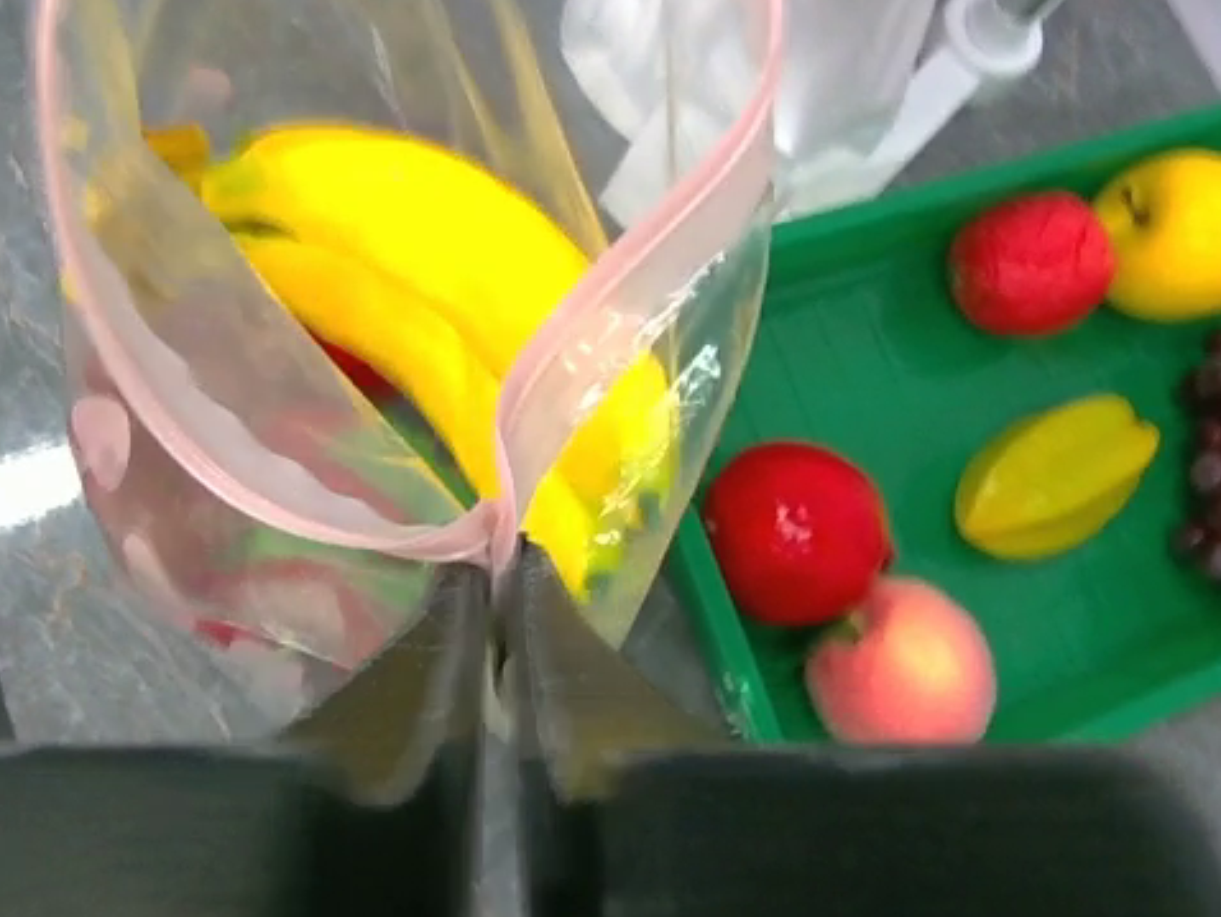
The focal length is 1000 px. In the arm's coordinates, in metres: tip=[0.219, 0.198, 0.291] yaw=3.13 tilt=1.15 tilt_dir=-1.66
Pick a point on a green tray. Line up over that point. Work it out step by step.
Green tray: at (1109, 637)
Spot straight below the gripper: (382, 660)
Gap right in the picture ~ 0.341 m
Gap up in the picture ~ 0.010 m
Picture right, in the arm's axes = (cos(yaw), sin(yaw)) = (cos(3.13), sin(3.13)) = (-1.000, 0.012)
Picture up, in the arm's axes = (-sin(yaw), cos(yaw)) = (-0.012, -1.000)
Move = gap right * picture right + gap up * picture up = 0.341 * (-1.000, 0.012) + 0.010 * (-0.012, -1.000) = (-0.341, -0.006) m
New position = tip + move = (0.219, 0.198) + (-0.341, -0.006) = (-0.122, 0.192) m
Distance to move = sqrt((-0.341)**2 + (-0.006)**2) = 0.341 m
Lined up to begin with (within 0.02 m)? 0.341 >= 0.02, so no
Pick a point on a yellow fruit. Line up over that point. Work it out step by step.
Yellow fruit: at (1063, 471)
Spot straight below the gripper: (382, 660)
Gap right in the picture ~ 0.289 m
Gap up in the picture ~ 0.077 m
Picture right, in the arm's axes = (cos(yaw), sin(yaw)) = (cos(3.13), sin(3.13)) = (-1.000, 0.012)
Picture up, in the arm's axes = (-sin(yaw), cos(yaw)) = (-0.012, -1.000)
Move = gap right * picture right + gap up * picture up = 0.289 * (-1.000, 0.012) + 0.077 * (-0.012, -1.000) = (-0.290, -0.074) m
New position = tip + move = (0.219, 0.198) + (-0.290, -0.074) = (-0.071, 0.124) m
Distance to move = sqrt((-0.290)**2 + (-0.074)**2) = 0.299 m
Lined up to begin with (within 0.02 m)? 0.299 >= 0.02, so no
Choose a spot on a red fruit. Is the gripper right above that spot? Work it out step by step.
Red fruit: at (798, 522)
Spot straight below the gripper: (382, 660)
Gap right in the picture ~ 0.153 m
Gap up in the picture ~ 0.049 m
Picture right, in the arm's axes = (cos(yaw), sin(yaw)) = (cos(3.13), sin(3.13)) = (-1.000, 0.012)
Picture up, in the arm's axes = (-sin(yaw), cos(yaw)) = (-0.012, -1.000)
Move = gap right * picture right + gap up * picture up = 0.153 * (-1.000, 0.012) + 0.049 * (-0.012, -1.000) = (-0.154, -0.047) m
New position = tip + move = (0.219, 0.198) + (-0.154, -0.047) = (0.065, 0.151) m
Distance to move = sqrt((-0.154)**2 + (-0.047)**2) = 0.161 m
Lined up (within 0.02 m)? 0.161 >= 0.02, so no
